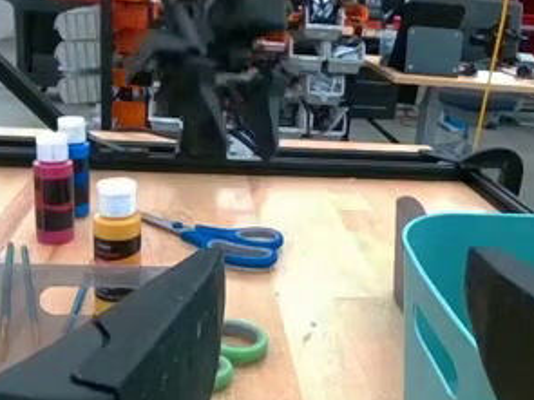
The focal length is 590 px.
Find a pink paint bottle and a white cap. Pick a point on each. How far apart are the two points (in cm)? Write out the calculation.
Pink paint bottle: pixel (53, 165), depth ≈ 51.6 cm
White cap: pixel (116, 187), depth ≈ 42.8 cm
Offset across the image ≈ 8.4 cm
Depth offset = 51.6 − 42.8 = 8.8 cm
Straight-line distance = √(offset across the image² + depth offset²) = √(8.4² + 8.8²) = 12.2 cm
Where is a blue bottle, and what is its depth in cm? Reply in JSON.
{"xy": [73, 123], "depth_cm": 56.8}
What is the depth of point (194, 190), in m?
0.692
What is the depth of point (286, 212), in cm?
64.9
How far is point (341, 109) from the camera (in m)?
2.461
